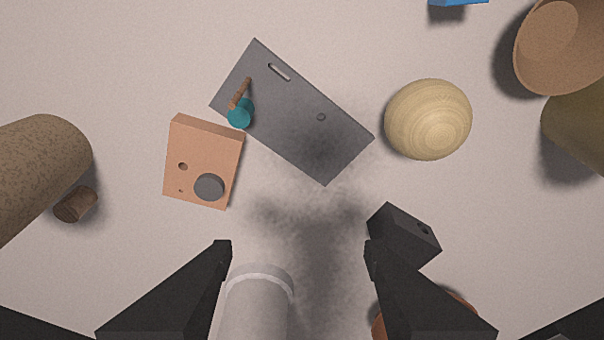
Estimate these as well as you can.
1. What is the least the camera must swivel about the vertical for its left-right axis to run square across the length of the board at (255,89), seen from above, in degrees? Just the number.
53
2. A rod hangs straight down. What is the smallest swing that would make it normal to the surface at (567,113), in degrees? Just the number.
87
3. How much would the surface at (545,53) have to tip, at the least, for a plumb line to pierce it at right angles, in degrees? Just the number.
1
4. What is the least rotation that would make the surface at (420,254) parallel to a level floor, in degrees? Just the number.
0
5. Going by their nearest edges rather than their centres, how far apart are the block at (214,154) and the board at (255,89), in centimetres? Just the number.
0.4
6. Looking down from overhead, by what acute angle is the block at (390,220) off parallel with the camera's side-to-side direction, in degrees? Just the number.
33
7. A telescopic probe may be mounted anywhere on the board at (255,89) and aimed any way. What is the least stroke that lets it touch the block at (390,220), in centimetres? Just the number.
6.8
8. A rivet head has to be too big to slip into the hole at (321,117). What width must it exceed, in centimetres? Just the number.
0.8
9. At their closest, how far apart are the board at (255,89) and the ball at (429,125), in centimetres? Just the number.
1.7
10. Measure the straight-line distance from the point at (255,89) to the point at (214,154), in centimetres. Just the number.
7.2
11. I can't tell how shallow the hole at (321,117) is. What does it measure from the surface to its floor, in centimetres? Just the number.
0.6
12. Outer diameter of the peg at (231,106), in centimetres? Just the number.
0.5
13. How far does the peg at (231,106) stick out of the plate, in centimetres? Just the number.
6.8
